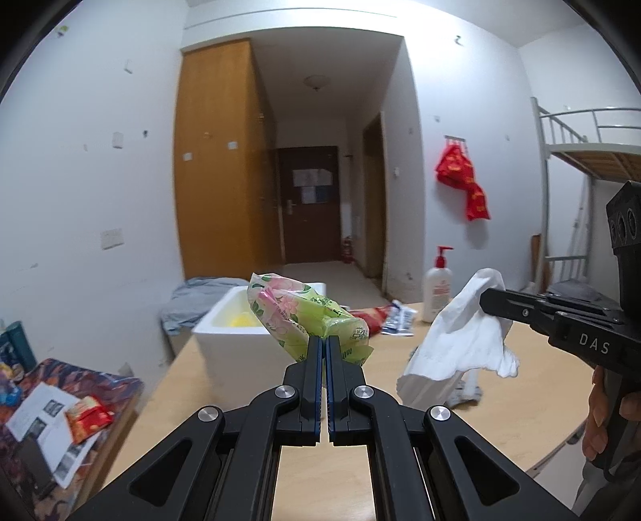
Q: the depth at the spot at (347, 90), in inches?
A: 97
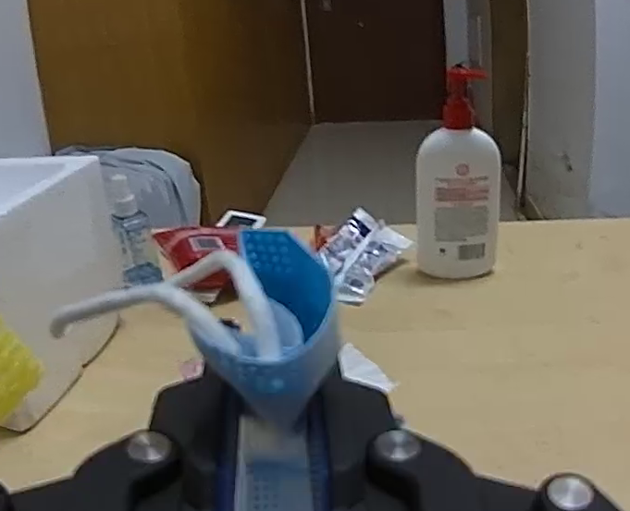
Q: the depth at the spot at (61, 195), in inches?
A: 16
